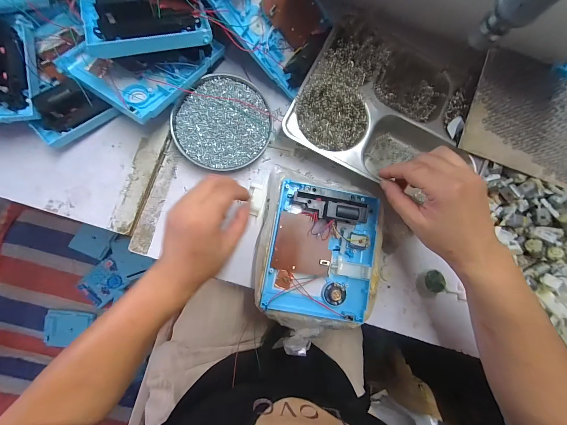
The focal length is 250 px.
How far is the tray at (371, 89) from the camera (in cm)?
35.6
